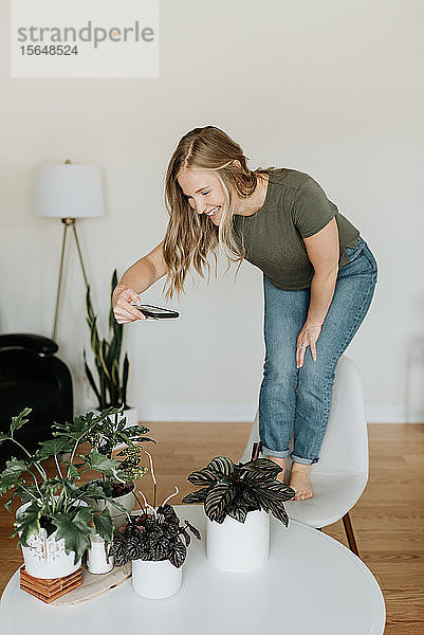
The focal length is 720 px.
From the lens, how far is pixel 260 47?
3.76 meters

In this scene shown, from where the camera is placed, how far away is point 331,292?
2.14 meters

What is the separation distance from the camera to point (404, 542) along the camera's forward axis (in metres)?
2.64

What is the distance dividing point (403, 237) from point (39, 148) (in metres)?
2.02

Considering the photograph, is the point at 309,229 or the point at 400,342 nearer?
the point at 309,229

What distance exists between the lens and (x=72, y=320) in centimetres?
404

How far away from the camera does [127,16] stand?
3730 mm

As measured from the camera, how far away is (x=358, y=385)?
2246 millimetres

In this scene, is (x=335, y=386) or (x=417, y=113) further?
(x=417, y=113)

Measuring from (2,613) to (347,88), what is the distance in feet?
10.5

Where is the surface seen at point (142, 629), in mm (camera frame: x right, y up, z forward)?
(-127, -566, 1312)

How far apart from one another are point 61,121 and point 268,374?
220cm

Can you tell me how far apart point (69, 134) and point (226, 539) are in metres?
2.88

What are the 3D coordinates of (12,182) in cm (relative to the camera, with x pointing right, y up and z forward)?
(-108, 73, 392)

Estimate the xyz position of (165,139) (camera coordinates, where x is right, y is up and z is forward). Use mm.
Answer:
(-248, 952, 3859)

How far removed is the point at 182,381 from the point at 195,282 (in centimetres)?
58

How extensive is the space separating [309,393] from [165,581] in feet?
3.06

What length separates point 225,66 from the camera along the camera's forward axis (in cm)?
379

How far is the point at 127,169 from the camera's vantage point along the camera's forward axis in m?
3.89

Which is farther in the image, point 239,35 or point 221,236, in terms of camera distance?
point 239,35

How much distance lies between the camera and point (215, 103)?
382 centimetres
